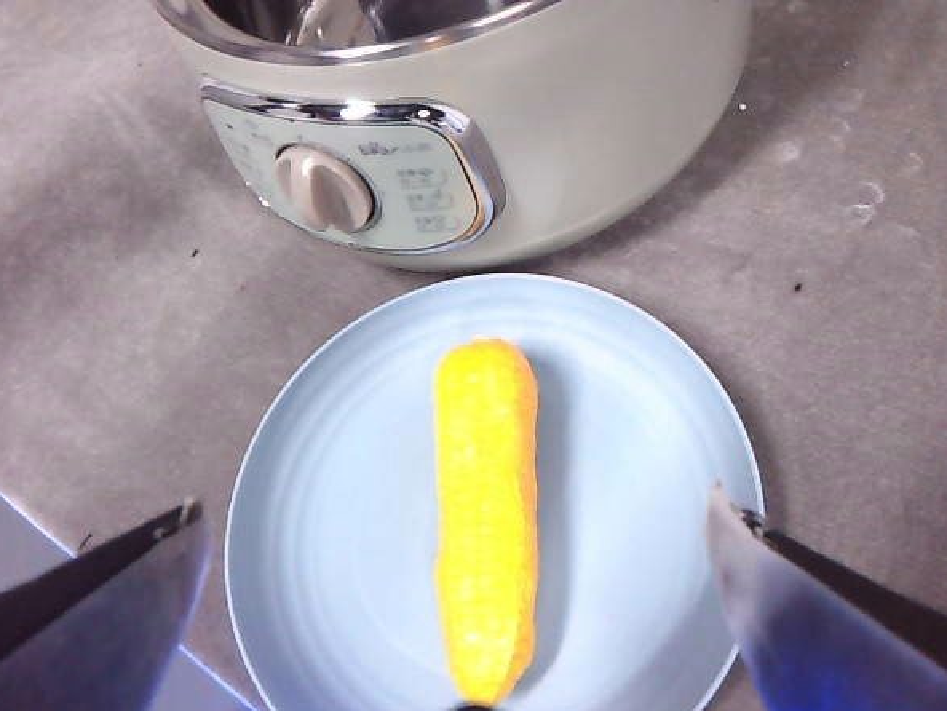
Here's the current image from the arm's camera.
sideways offset the plate at x=323, y=528 vs gripper
Measure in cm.
left: 5.7

Approach-axis distance from fingertips to the steamer at x=578, y=144, please. Measure in cm. Just the number.
16.0

How far does the arm still need to advance before the fingertips are even with the plate at x=323, y=528 (cm)? Just the number.
14.0

Which way to the steamer at x=578, y=144 from the tool tip, left or right?
right

End effector frame, image vertical: up or down toward the steamer at x=578, y=144?
up

